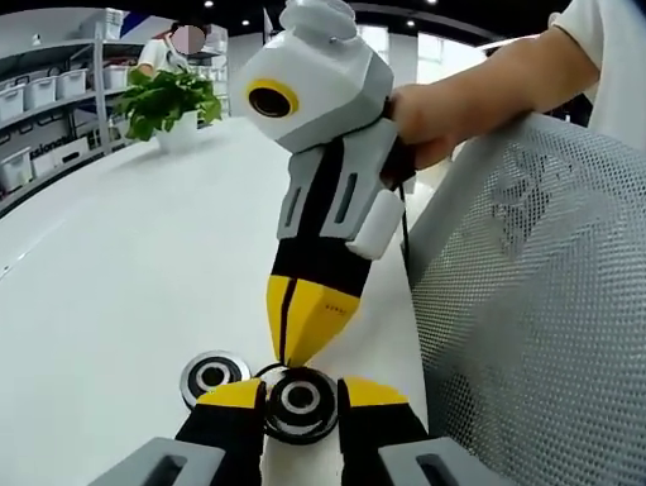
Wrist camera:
I need the actual distance from the point at (417,389) to the point at (515,228), not the on-screen one.
Answer: 13.3 centimetres
I need the actual distance from the point at (407,256) to the point at (315,98), not the on-screen one.
Answer: 20.1 centimetres
I need the actual distance from the point at (273,129) to the point at (205,328), not the on-screen one.
Answer: 14.6 centimetres
Guess how far the point at (226,443) is from the lens.
Answer: 5.4 centimetres
Camera-to-point at (515,228) range?
Answer: 16.1 centimetres
Could you figure out which of the point at (273,129) and the point at (315,98) is farther away?
Answer: the point at (273,129)
Identify the one closer to the camera: the point at (205,328) or the point at (417,389).
Answer: the point at (417,389)
